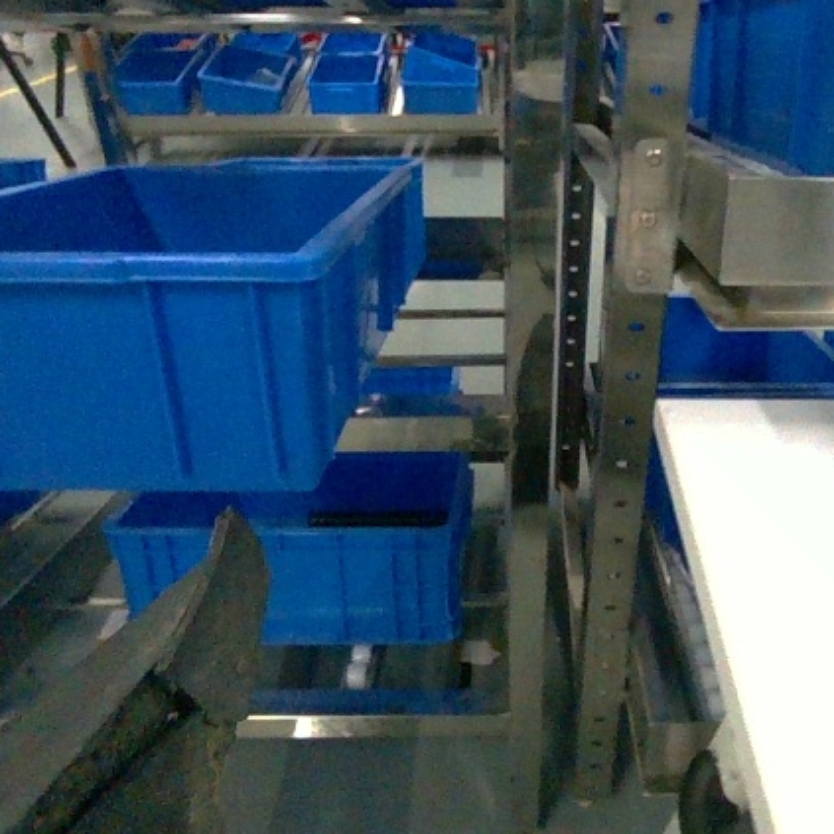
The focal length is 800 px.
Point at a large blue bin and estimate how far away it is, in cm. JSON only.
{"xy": [365, 549], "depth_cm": 94.6}
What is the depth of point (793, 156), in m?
0.626
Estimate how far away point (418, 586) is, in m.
0.964
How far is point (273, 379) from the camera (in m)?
0.520
